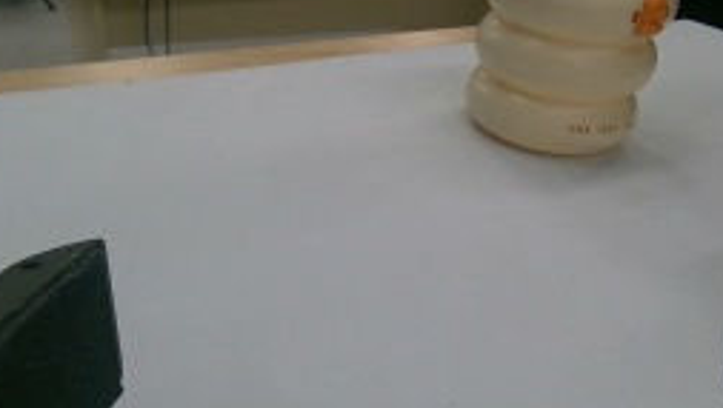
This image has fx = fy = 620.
Question: Distance of the pot at pixel [572, 47] from the lens?
Answer: 13.1 inches

Question: Looking at this photo, what's the depth of the spot at [332, 89]?
Answer: 16.7 inches

Question: Report the depth value at the spot at [187, 4].
Answer: 60.7 inches

